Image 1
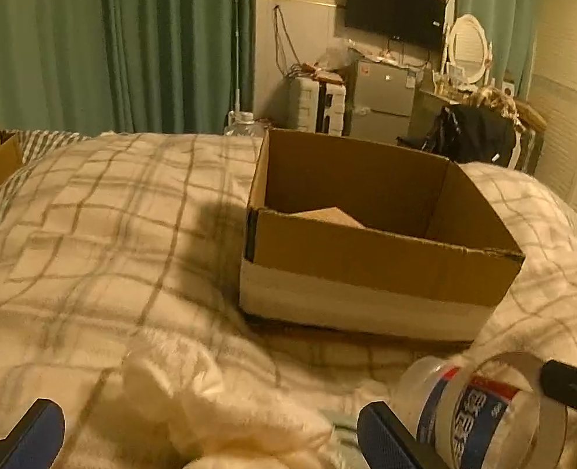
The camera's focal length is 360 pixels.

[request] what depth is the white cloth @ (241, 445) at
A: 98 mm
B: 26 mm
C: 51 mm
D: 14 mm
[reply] A: 98 mm
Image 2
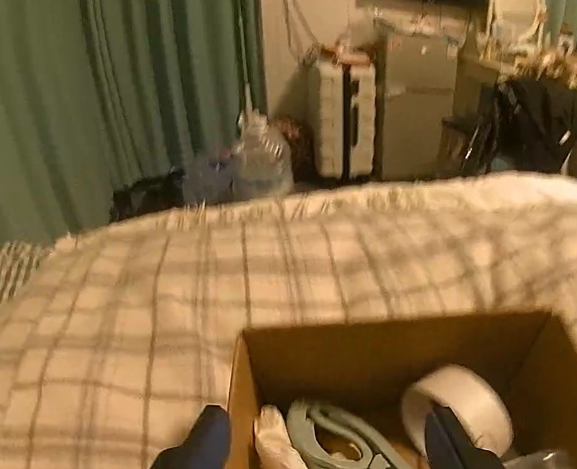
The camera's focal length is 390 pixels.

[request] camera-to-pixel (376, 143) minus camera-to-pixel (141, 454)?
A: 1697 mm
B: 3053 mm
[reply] A: 1697 mm
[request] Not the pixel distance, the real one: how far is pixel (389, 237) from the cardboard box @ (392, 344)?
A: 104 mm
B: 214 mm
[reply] B: 214 mm
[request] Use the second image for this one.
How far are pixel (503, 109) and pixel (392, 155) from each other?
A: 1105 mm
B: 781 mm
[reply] B: 781 mm
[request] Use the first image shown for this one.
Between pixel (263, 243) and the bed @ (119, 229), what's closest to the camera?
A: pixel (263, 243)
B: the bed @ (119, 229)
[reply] A: pixel (263, 243)
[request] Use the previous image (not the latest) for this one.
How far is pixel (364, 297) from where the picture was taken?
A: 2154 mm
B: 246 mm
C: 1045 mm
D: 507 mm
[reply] B: 246 mm
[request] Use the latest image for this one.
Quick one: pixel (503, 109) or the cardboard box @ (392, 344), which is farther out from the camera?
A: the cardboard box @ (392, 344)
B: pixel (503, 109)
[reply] B: pixel (503, 109)
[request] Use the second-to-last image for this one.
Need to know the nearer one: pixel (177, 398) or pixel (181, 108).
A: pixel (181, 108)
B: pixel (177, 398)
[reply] B: pixel (177, 398)
